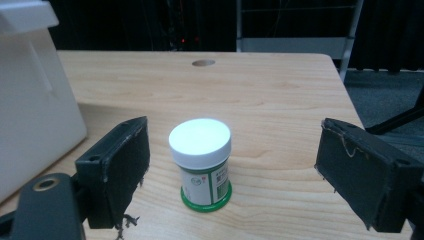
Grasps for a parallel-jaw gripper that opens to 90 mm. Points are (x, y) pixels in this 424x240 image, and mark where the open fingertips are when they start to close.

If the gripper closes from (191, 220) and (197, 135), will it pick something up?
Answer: Yes

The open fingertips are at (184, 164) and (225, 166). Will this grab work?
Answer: No

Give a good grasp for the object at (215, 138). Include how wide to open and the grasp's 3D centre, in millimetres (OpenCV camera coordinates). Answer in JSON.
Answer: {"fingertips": [[161, 173], [246, 163]], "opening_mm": 62, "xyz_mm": [-6, 36, 159]}

